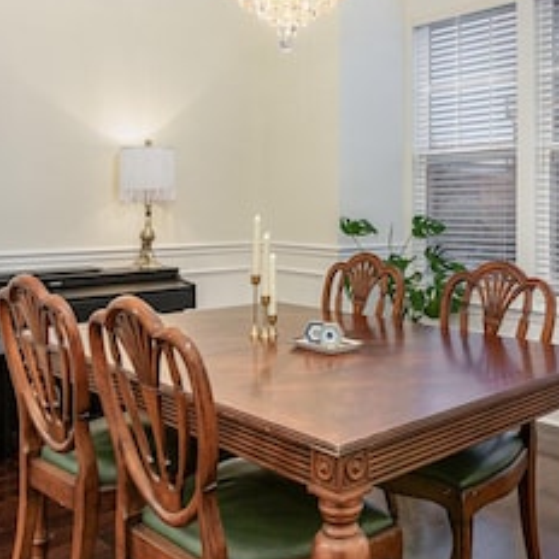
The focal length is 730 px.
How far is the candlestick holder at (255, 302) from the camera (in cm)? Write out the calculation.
Edges: (257, 272), (256, 340)
Real size ≈ 23.5 cm
Apparent size = sqrt((257 - 256)^2 + (340 - 272)^2) = 68 px
Distance = focal length * real size / apparent size = 730 * 23.5 / 68 = 252.3 cm
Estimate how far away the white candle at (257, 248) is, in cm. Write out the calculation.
Edges: (258, 213), (255, 282)
Real size ≈ 22.9 cm
Apparent size = sqrt((258 - 255)^2 + (282 - 213)^2) = 69 px
Distance = focal length * real size / apparent size = 730 * 22.9 / 69 = 242.3 cm
